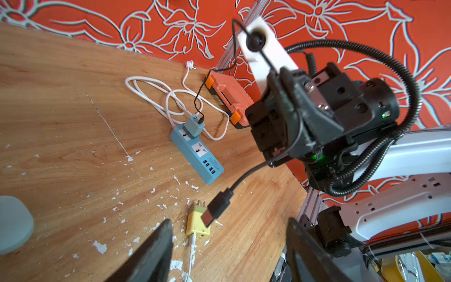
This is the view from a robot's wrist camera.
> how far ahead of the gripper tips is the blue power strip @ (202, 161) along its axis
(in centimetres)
Approximately 25.2 centimetres.
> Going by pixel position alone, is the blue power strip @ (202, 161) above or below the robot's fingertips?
The blue power strip @ (202, 161) appears above the robot's fingertips in the image.
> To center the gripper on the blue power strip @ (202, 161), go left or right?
Easy: left.
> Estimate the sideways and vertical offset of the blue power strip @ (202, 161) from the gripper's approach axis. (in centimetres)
Go 6.0 centimetres to the left and 13.3 centimetres down.
